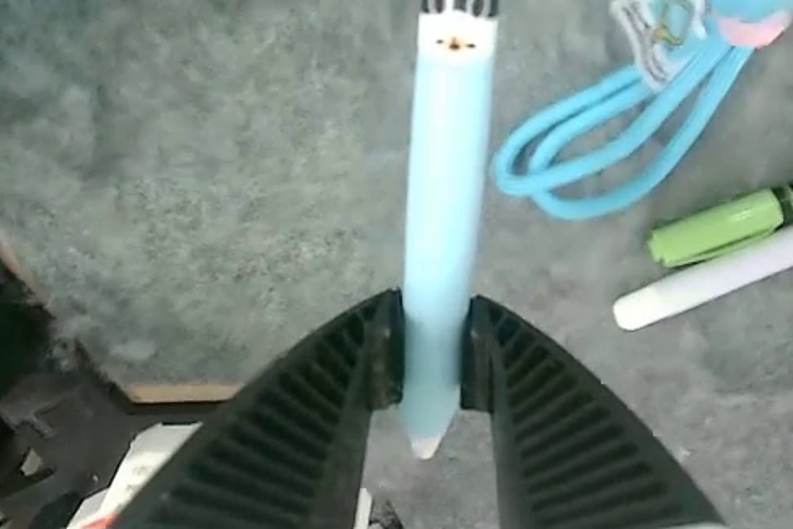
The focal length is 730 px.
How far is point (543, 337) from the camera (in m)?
0.120
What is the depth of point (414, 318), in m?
0.128
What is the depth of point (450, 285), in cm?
12.5
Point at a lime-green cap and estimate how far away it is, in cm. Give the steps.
Position in the image: (725, 227)
Edges: (651, 255), (781, 207)
Span in the image = sqrt((781 - 651)**2 + (255 - 207)**2) = 139 px
Actual span ~ 4.2 cm
Distance from the camera = focal length * actual span / span in the image = 730 * 4.2 / 139 = 22.1 cm
